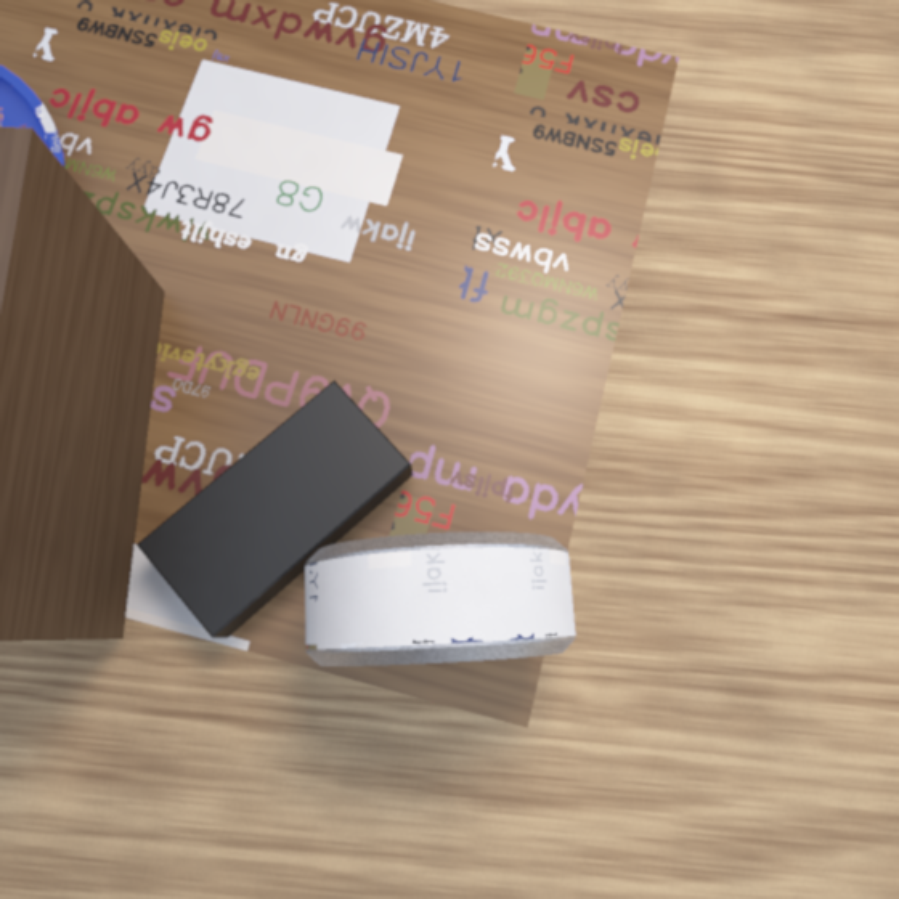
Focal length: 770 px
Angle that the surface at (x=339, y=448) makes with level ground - 0°
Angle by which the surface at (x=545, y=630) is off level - 44°
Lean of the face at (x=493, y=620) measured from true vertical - 69°
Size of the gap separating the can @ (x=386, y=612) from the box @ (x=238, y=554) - 1.0 centimeters
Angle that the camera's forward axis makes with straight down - 13°
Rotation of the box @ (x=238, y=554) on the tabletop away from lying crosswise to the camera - 42°
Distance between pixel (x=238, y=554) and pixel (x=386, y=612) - 8.6 centimeters
